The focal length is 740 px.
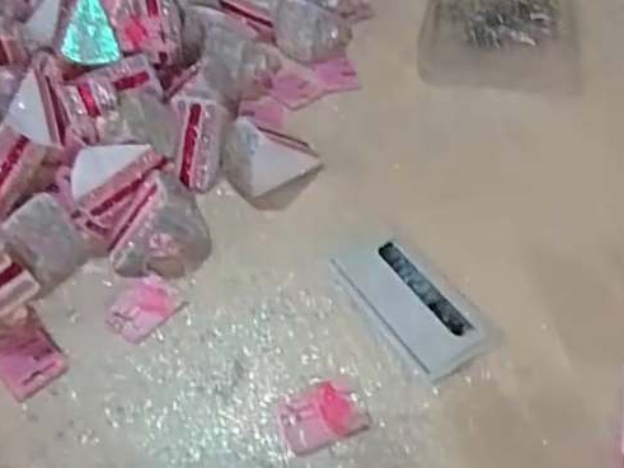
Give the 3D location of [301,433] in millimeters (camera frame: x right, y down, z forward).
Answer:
(-8, 151, 563)

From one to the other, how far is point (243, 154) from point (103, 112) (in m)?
0.140

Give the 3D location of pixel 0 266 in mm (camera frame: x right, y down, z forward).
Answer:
(-260, 27, 624)

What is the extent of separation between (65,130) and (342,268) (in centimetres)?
33.6

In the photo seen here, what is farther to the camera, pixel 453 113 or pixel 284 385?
pixel 453 113

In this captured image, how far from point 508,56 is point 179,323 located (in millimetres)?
489

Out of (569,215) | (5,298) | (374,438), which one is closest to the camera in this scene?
(374,438)

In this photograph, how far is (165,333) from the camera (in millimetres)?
641

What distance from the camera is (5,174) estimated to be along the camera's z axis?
2.434 feet

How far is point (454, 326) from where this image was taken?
24.37 inches

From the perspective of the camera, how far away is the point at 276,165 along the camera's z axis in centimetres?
74.5

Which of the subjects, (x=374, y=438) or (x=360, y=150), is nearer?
(x=374, y=438)

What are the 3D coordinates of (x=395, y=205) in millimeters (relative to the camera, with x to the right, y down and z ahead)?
(96, -33, 846)

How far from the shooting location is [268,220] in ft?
2.391

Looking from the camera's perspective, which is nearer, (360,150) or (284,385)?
(284,385)

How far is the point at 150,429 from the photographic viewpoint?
58.1 cm

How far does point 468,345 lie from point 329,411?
0.128m

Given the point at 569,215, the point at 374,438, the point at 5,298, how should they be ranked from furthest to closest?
1. the point at 569,215
2. the point at 5,298
3. the point at 374,438

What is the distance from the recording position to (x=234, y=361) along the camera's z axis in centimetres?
61.1

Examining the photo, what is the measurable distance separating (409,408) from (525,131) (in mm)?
412

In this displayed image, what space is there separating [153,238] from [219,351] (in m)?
0.126

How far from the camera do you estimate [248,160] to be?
0.726 m

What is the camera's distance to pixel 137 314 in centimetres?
66.0
